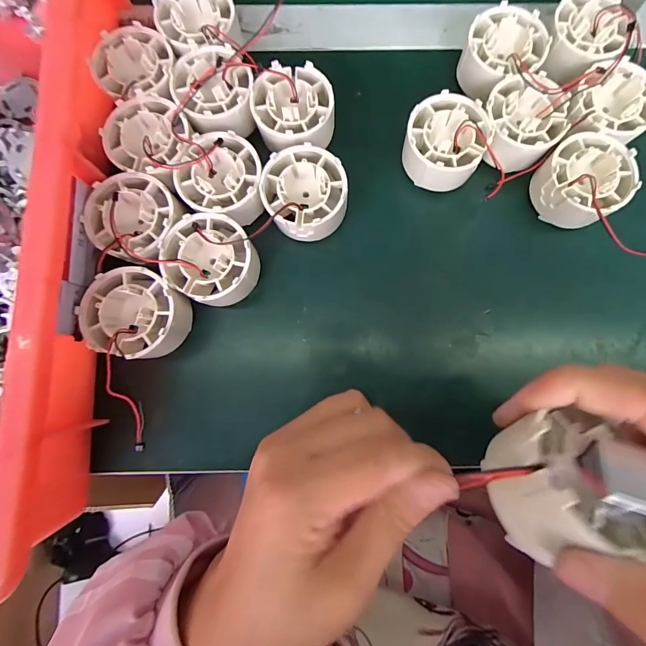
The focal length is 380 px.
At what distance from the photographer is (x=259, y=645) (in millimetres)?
156

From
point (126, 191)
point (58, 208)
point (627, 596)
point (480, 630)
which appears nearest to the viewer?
point (627, 596)

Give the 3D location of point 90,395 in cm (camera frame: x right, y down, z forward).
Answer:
(-14.3, 4.3, 24.8)

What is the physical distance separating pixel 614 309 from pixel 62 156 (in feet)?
1.163

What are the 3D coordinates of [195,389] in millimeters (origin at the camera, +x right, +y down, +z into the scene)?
(-84, 42, 262)

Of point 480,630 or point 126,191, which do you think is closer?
point 126,191

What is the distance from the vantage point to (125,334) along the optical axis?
0.227 m

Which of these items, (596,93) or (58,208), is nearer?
(58,208)

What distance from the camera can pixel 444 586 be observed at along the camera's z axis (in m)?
0.318

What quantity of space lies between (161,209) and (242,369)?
0.116m

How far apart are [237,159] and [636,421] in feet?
0.761

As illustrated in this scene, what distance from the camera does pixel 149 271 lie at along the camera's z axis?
226 millimetres

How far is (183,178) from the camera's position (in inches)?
9.13

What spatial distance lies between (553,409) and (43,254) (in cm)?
22.9

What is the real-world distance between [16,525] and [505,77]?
346 millimetres

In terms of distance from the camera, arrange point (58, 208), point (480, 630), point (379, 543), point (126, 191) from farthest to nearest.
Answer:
1. point (480, 630)
2. point (126, 191)
3. point (58, 208)
4. point (379, 543)

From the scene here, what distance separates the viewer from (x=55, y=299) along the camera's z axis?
0.193m

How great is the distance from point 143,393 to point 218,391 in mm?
47

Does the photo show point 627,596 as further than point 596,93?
No

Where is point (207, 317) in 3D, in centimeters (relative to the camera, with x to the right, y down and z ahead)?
(-7.5, -0.5, 25.3)

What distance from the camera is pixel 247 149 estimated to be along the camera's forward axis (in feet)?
0.752

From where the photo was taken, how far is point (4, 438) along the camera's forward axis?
0.580 ft

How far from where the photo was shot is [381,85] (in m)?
0.269
